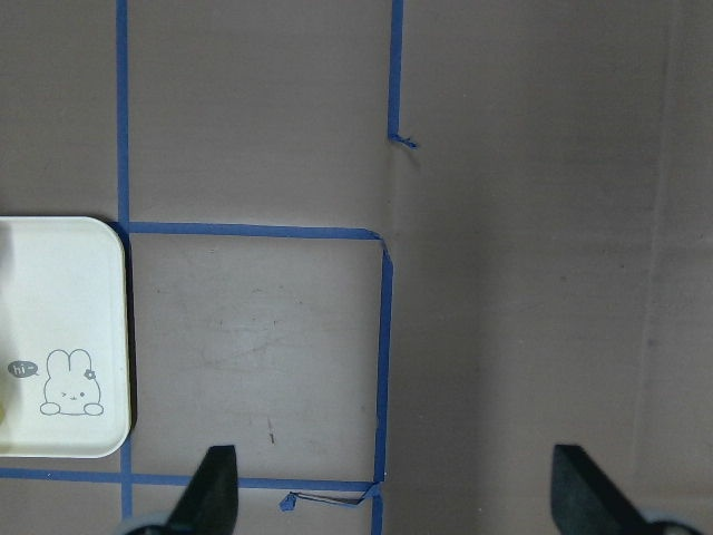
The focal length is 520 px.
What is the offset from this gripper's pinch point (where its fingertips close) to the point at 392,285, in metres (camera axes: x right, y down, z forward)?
(0.018, -0.043, 0.312)

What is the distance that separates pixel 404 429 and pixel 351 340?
99 mm

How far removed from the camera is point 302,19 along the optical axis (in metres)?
0.449

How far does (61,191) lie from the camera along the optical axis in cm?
46.6

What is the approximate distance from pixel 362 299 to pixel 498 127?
0.639 feet

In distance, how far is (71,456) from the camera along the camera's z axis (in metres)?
0.490

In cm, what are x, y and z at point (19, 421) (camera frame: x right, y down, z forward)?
(-32.2, 14.4, 48.8)

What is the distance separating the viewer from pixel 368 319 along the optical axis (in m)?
0.475

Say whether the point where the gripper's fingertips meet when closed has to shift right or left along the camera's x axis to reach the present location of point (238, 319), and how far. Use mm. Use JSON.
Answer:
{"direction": "left", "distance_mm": 123}

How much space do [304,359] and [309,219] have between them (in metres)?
0.130

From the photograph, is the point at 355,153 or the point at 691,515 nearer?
the point at 355,153

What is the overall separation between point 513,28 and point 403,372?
1.051 feet

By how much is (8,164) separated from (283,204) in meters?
0.251

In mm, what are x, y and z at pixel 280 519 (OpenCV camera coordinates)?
(-76, 240, 496)

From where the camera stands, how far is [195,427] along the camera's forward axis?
488mm

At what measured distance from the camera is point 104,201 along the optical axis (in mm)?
467

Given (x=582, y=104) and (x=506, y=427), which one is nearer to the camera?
(x=582, y=104)

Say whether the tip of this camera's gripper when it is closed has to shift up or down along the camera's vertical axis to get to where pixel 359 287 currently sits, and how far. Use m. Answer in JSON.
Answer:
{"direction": "up", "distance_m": 0.042}

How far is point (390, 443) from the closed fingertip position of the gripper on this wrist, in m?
0.344

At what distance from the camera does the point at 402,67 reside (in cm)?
45.2

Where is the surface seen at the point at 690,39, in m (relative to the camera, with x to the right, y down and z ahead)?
(0.289, -0.201, 0.448)

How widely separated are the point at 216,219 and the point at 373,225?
0.467 feet

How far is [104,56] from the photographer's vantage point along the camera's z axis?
0.454m

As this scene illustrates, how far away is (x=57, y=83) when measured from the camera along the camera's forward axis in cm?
45.7
